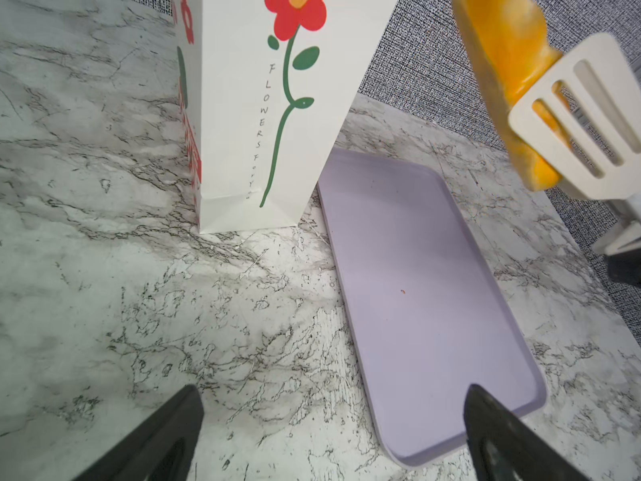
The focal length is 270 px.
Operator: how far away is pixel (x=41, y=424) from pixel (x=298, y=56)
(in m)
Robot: 0.28 metres
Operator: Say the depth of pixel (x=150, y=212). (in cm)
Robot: 27 centimetres
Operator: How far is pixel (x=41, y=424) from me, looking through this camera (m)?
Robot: 0.18 metres
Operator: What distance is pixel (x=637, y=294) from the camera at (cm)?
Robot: 56 centimetres
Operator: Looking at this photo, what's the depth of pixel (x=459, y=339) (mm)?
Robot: 335 millimetres
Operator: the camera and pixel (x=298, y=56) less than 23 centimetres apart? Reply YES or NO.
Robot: YES
